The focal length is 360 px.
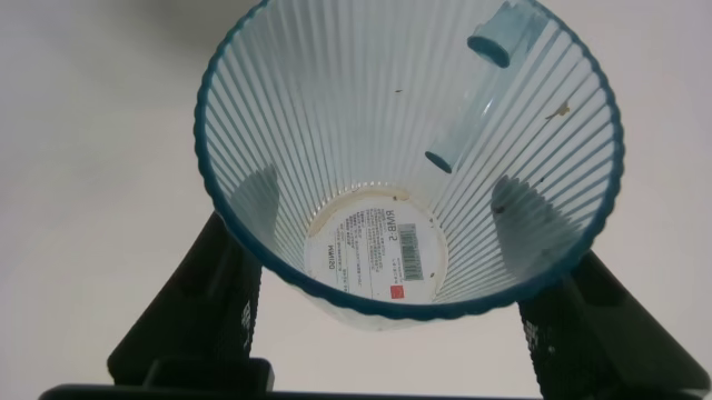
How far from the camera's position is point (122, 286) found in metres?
0.253

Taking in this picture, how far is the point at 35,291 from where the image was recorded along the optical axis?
0.812ft

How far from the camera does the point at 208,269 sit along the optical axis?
0.276 ft

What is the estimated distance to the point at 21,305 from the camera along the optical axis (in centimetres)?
24.9

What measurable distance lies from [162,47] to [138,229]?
122 mm

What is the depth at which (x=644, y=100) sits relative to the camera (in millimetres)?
275

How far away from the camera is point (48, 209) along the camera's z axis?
0.239m

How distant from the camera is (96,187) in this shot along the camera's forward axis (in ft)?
0.785

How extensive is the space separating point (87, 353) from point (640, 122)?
0.451 meters

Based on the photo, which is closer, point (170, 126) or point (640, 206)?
point (170, 126)

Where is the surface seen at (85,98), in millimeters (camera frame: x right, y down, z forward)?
(-171, -68, 228)

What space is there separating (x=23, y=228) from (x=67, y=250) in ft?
0.098

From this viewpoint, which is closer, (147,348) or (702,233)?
(147,348)

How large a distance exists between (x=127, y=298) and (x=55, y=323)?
0.177 ft

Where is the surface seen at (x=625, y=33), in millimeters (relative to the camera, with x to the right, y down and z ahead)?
(203, -127, 267)

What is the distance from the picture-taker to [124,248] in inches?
9.78

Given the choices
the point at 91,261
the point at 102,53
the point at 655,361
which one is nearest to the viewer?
the point at 655,361
